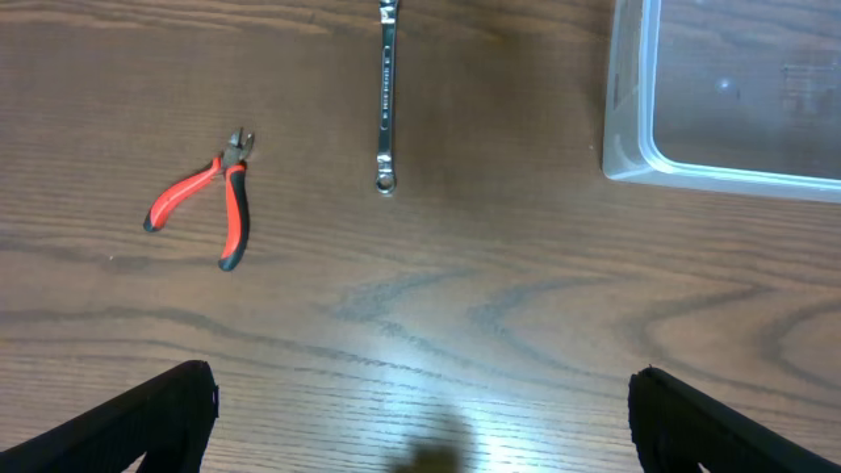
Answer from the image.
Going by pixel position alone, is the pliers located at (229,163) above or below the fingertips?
In the image, the pliers located at (229,163) is above the fingertips.
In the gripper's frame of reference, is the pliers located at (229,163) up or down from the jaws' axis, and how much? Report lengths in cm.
You'd move 2.3 cm down.
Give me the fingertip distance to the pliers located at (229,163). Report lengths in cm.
That's about 30.0 cm.
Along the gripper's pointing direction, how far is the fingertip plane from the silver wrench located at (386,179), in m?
Approx. 0.245 m.
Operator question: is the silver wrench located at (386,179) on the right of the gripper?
Nope
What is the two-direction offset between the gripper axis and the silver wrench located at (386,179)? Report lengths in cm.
Shift 2.8 cm left and 3.3 cm down.
